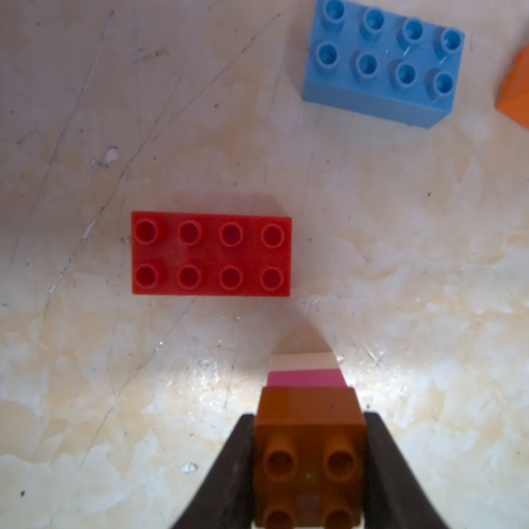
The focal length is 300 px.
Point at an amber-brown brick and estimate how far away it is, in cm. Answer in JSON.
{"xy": [311, 457], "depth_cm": 7.9}
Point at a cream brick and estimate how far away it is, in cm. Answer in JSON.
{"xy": [303, 362], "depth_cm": 13.4}
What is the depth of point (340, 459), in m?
0.079
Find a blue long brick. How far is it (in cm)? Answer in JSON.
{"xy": [381, 61], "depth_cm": 12.3}
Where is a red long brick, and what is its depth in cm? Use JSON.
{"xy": [210, 254], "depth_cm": 11.9}
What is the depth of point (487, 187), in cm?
14.9
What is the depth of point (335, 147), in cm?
14.1
